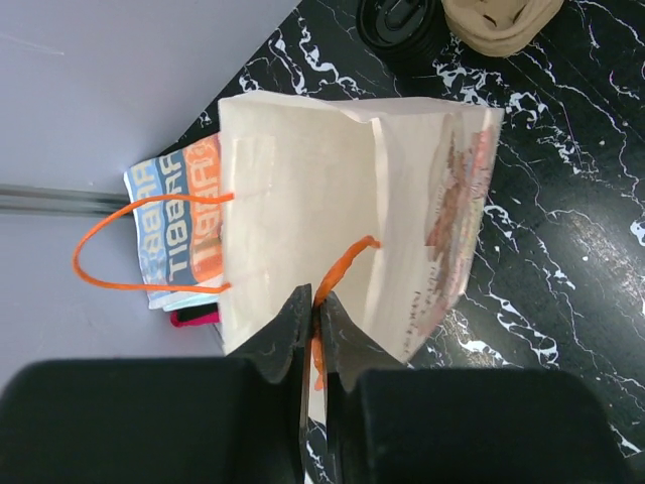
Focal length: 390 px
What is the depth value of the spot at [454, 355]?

Roughly 49.3 centimeters.

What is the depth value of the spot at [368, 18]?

Roughly 44.5 centimeters.

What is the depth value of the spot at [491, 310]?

Roughly 47.3 centimeters.

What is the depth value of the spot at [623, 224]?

Roughly 41.5 centimeters.

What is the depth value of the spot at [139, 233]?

Roughly 65.3 centimeters.

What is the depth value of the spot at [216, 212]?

Roughly 58.4 centimeters.

